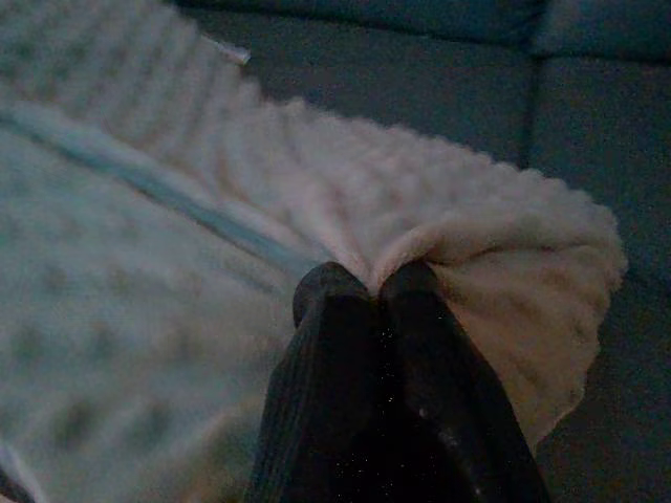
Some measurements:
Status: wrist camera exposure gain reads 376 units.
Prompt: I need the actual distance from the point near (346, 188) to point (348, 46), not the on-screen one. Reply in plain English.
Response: I'd say 33.7 cm.

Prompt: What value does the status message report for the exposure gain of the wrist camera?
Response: The reported exposure gain is 376 units.

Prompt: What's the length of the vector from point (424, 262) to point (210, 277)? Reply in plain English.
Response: ~5.3 cm

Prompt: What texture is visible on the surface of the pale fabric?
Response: The pale fabric has a raised, bumpy texture.

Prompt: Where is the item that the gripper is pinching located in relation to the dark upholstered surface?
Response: On top of it

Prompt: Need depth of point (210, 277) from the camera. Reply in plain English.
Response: Roughly 10.7 cm.

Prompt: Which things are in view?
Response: A pale blanket-like fabric, a dark upholstered surface and a black two-fingered gripper

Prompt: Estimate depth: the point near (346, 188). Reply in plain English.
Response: It's roughly 12.8 cm from the lens.

